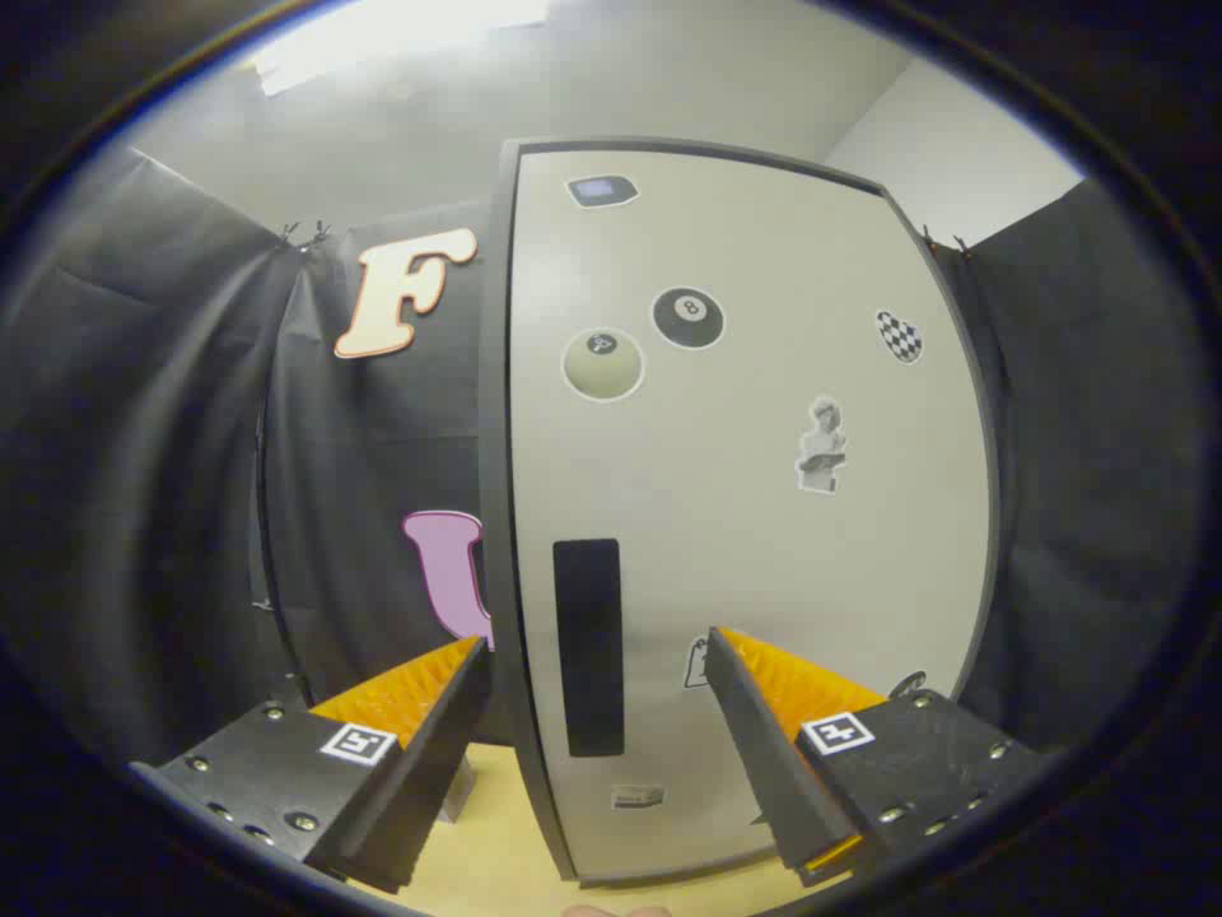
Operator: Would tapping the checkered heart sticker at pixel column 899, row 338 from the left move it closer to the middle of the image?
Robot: No.
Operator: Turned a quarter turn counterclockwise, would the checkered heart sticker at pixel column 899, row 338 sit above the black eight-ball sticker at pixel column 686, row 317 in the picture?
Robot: Yes.
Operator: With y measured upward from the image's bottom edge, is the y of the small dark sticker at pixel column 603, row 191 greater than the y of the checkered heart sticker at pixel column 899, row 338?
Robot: Yes.
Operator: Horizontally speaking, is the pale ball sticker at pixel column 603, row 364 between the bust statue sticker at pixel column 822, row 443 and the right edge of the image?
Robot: No.
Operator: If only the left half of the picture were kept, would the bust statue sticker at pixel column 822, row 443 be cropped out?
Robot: Yes.
